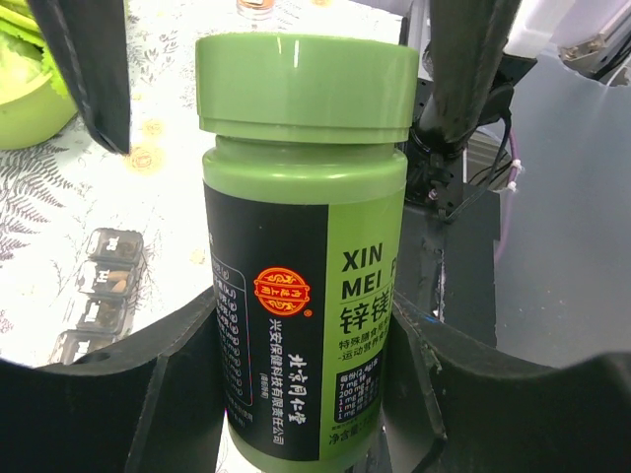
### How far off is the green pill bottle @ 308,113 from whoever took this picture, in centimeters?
7 cm

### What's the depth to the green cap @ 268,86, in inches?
3 in

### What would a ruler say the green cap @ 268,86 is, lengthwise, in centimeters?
4 cm

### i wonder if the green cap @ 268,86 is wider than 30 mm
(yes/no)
No

